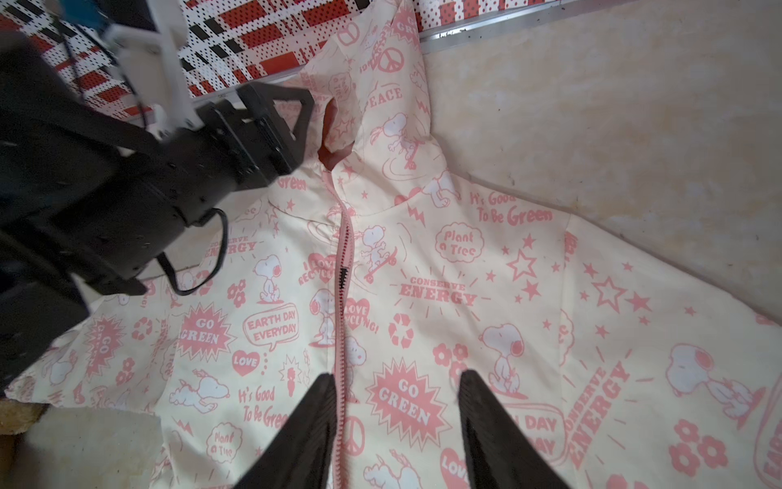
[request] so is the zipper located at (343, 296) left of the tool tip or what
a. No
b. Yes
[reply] b
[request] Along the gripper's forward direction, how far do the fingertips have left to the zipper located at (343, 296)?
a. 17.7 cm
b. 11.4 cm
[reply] a
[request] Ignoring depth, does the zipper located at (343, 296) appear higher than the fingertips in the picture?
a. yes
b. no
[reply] a
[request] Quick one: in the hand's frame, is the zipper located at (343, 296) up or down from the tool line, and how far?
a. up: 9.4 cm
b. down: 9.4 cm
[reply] b
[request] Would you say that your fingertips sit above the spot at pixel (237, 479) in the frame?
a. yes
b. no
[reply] a
